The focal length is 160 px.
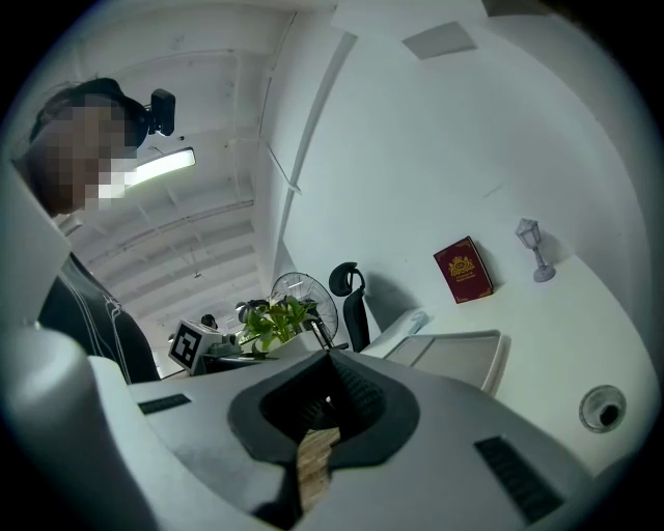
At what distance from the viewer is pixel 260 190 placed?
2.150 m

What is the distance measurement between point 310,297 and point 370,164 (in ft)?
3.897

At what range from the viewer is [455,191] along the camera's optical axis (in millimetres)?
445

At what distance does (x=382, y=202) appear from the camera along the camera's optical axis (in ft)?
2.388

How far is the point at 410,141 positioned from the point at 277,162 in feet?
4.549

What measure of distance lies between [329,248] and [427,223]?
2.656ft

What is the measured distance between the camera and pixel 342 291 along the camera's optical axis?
29.72 inches

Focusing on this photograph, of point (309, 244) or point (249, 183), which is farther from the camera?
point (249, 183)

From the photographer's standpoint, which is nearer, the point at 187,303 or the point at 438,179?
the point at 438,179

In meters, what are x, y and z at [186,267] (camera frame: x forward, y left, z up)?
(3.108, 3.678, 0.022)

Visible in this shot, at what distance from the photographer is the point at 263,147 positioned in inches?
62.00

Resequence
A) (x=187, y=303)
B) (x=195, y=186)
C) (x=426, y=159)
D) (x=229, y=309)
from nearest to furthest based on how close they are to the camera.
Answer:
(x=426, y=159)
(x=195, y=186)
(x=187, y=303)
(x=229, y=309)

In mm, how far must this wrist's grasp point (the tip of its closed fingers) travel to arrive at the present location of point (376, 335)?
1176

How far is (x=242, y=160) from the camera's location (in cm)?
189.3

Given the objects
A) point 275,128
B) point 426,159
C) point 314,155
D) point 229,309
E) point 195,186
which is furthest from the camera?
point 229,309

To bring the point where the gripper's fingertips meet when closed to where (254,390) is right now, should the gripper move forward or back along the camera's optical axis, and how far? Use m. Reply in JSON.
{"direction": "back", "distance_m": 0.046}

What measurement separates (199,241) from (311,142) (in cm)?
342.3

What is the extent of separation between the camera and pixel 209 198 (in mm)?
2211

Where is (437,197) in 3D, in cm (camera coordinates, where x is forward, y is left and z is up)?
(51.1, -40.3, 27.1)

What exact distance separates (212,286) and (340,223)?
4.891m

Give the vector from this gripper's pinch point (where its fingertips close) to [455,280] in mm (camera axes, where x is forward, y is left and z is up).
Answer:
(397, -472, 5)

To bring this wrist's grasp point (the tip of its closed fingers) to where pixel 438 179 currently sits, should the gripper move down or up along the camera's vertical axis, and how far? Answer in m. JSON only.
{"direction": "up", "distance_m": 0.384}

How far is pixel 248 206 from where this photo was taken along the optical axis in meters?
2.724

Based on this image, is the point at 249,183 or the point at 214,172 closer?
the point at 214,172

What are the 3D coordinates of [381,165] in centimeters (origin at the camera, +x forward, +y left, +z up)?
(64.9, -23.0, 48.6)

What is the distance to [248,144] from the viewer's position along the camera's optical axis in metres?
1.669

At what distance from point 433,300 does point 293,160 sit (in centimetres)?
142.9
